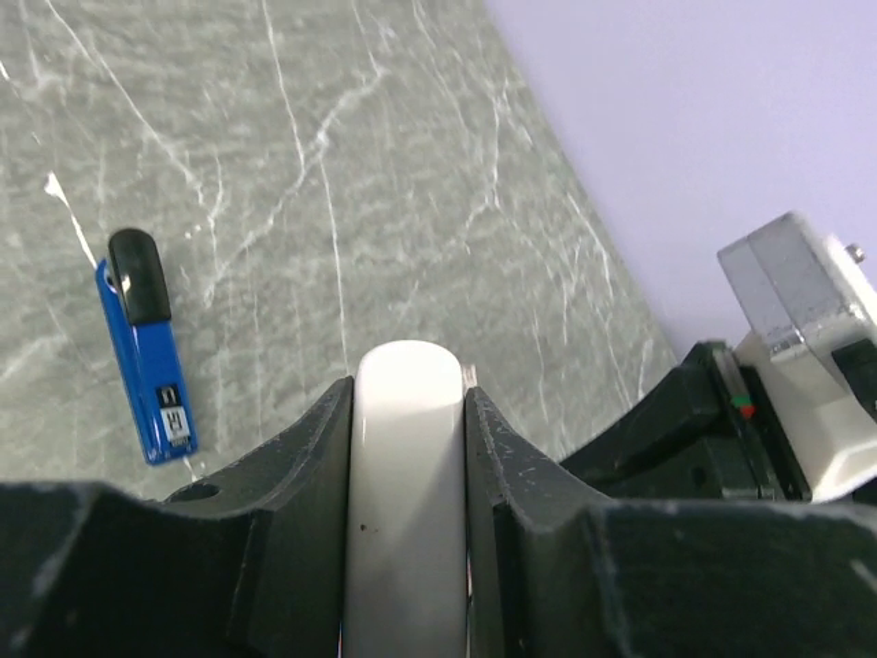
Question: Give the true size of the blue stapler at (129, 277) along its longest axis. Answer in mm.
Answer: 146mm

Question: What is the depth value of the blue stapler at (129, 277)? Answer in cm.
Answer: 32.8cm

